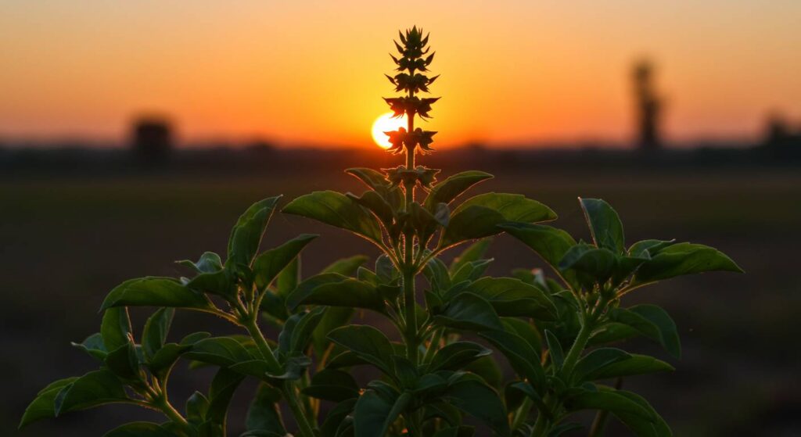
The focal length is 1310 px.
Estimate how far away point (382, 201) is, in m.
0.61
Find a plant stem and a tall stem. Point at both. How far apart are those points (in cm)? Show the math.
Plant stem: at (566, 371), depth ≈ 66.3 cm
Tall stem: at (410, 254), depth ≈ 63.6 cm
Difference across the image ≈ 10.0 cm
Depth difference = 66.3 - 63.6 = 2.7 cm
Total distance = sqrt(difference across the image^2 + depth difference^2) = sqrt(10.0^2 + 2.7^2) = 10.4 cm
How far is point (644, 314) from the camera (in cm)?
63.9
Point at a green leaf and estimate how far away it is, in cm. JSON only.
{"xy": [156, 295], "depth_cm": 64.1}
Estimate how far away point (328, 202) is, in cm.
63.8
